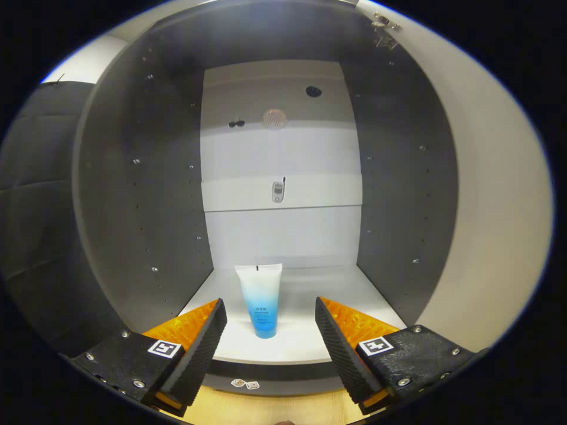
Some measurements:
**Give me the depth of the small metal fitting seen at (278, 190). Answer in cm.**
38.8 centimeters.

**Looking at this photo, what's the depth of the cabinet seen at (144, 195)? Answer in cm.**
20.0 centimeters.

**Which is further off, the spot at (181, 105) or the spot at (424, 147)?**
The spot at (181, 105).

